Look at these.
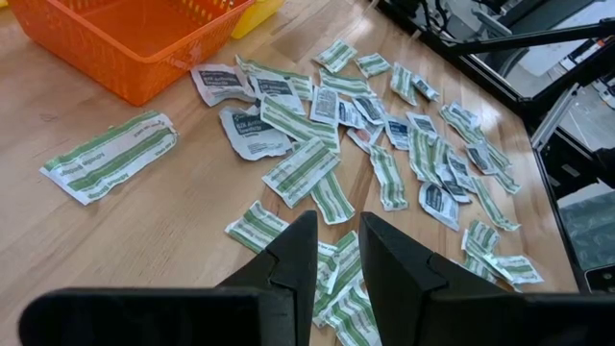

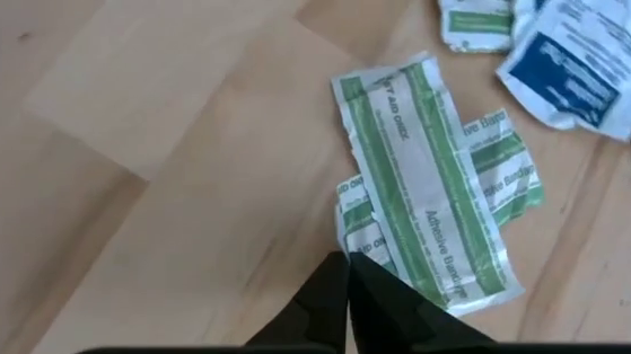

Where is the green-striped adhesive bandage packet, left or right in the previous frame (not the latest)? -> left
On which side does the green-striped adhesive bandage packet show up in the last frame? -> right
